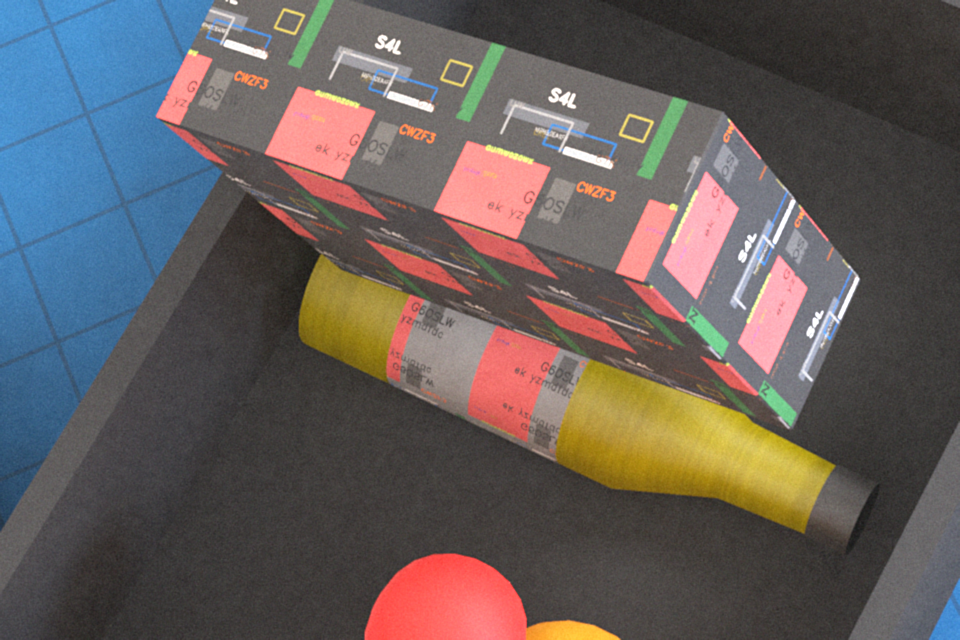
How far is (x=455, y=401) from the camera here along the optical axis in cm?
117.3

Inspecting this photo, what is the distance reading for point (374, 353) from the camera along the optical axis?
1.179m

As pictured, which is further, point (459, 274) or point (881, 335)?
point (881, 335)

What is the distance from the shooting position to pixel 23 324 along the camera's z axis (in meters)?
1.251

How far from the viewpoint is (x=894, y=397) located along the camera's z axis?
119.6 centimetres

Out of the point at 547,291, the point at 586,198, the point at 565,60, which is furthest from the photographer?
the point at 565,60

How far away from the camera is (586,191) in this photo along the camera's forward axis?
38.25 inches

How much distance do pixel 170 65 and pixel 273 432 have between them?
17.8 centimetres

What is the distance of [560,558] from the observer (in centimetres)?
118.4

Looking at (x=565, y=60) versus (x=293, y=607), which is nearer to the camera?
(x=293, y=607)

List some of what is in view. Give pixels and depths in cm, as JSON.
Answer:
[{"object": "box", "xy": [520, 194], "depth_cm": 98.1}]

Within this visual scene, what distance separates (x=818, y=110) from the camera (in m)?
1.249

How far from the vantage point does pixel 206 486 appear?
121.1 cm

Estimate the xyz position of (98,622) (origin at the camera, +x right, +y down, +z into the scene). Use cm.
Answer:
(-14.9, 11.8, 117.8)

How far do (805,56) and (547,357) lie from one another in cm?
17.9

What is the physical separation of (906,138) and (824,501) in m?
0.183

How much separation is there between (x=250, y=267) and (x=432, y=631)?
0.188m

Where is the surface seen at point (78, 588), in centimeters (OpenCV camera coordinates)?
(-15.2, 10.2, 114.4)
